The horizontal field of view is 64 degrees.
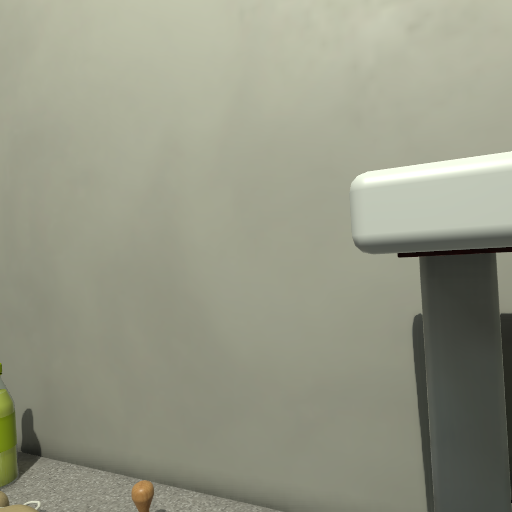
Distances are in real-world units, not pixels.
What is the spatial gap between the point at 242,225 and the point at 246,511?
1.436ft

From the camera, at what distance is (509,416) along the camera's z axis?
0.493 meters

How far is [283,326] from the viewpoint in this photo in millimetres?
614

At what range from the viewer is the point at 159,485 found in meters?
0.711

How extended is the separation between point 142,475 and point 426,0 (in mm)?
864

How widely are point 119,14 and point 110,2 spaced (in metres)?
0.034

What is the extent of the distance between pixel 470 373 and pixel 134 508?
0.552 m

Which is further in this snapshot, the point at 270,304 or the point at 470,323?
the point at 270,304

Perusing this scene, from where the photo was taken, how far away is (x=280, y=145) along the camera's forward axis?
1.997 feet

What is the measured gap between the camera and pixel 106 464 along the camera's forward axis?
77.6cm

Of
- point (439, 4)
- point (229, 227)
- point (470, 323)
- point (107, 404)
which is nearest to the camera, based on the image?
point (470, 323)

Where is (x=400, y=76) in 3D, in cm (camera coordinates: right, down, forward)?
(18.9, -23.5, 53.5)

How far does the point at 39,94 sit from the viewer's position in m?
0.826

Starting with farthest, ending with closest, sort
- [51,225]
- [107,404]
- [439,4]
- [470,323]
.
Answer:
[51,225]
[107,404]
[439,4]
[470,323]

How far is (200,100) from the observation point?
2.184ft

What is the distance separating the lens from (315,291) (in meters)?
0.592

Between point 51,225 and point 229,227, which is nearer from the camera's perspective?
point 229,227

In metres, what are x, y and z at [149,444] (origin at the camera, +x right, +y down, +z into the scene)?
(-0.190, 0.336, 0.730)

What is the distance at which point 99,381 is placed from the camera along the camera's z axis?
778 millimetres

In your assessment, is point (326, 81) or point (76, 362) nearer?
point (326, 81)

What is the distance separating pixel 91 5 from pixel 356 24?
51.0cm

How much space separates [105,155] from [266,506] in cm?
65.7

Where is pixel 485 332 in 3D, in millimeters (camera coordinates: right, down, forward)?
(222, 74, 396)
